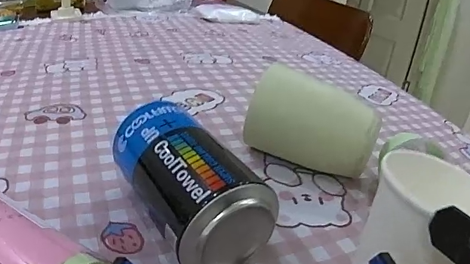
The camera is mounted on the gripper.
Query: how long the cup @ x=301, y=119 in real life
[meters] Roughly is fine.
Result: roughly 0.11 meters
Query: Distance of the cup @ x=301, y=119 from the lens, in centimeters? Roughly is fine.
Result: roughly 29 centimeters
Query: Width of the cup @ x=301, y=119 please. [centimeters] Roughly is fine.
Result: roughly 7 centimeters
